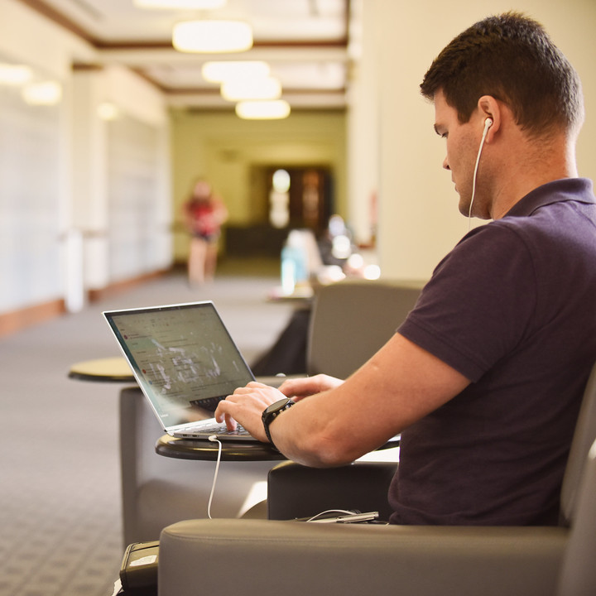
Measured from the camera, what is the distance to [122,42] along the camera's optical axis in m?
11.4

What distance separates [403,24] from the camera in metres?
3.47

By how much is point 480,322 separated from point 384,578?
0.37 metres

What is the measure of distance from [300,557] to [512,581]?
0.95ft

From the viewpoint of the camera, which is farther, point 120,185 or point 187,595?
point 120,185

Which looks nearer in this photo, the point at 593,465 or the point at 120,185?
the point at 593,465

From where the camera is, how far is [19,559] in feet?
9.58

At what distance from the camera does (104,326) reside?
913 cm

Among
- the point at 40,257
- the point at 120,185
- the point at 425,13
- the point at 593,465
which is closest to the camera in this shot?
the point at 593,465

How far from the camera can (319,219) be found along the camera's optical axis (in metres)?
25.5

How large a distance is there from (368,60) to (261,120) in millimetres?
11520

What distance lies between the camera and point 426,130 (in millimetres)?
3480

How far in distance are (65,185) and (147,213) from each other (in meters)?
5.40

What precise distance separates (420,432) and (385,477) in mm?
472

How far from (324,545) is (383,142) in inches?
108

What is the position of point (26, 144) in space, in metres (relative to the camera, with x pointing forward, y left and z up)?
(9.16, 2.93, 1.66)

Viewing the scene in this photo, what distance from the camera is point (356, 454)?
1285mm

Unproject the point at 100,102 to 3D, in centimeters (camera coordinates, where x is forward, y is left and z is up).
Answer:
(1176, 274, 272)

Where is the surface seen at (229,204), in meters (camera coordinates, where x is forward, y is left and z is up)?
(22.55, 1.82, 2.48)

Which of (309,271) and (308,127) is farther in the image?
(308,127)

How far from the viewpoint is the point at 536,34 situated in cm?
127

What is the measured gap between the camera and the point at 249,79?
11.2m

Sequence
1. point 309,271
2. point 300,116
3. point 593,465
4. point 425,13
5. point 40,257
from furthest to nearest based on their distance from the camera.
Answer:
1. point 300,116
2. point 40,257
3. point 309,271
4. point 425,13
5. point 593,465
